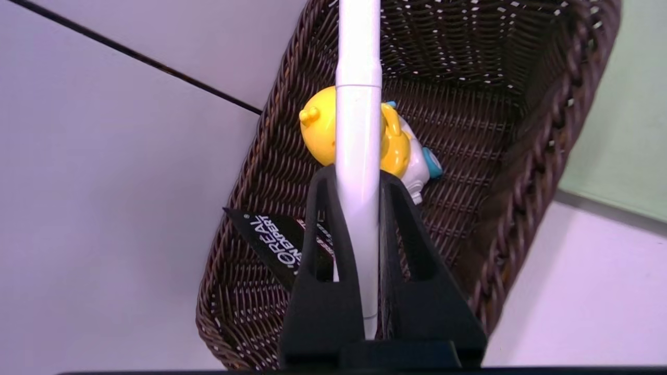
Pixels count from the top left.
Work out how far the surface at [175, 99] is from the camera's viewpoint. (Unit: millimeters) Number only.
226
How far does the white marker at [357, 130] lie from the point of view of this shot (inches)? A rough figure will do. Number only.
6
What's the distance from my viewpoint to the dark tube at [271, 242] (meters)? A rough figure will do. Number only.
0.20
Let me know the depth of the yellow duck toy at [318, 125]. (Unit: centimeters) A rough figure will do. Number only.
20
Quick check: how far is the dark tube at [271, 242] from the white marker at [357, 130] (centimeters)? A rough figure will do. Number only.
9
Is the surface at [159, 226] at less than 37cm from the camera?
yes
